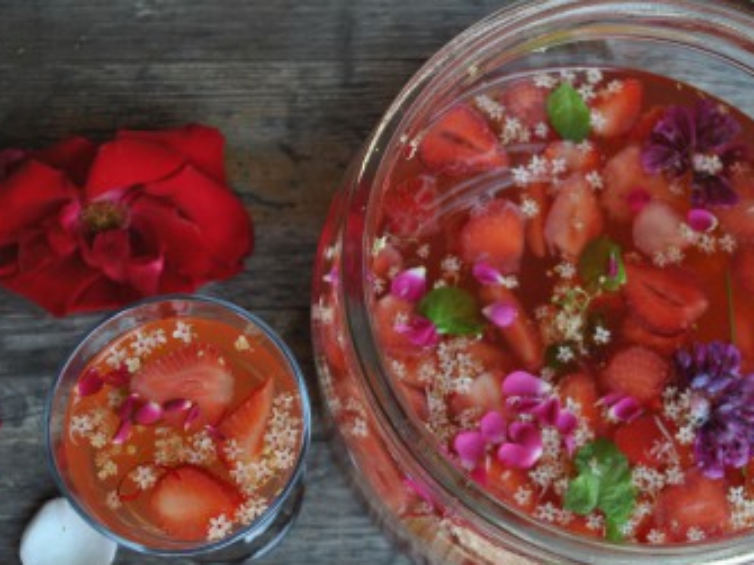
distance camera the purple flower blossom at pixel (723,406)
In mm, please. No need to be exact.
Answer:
601 mm
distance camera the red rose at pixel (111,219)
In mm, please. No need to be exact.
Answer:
656 mm
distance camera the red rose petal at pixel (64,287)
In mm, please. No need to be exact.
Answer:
648 mm
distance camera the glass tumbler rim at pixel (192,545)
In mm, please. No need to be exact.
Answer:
615 mm
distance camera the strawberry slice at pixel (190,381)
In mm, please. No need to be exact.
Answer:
632 mm
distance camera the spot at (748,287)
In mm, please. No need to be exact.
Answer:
614 mm
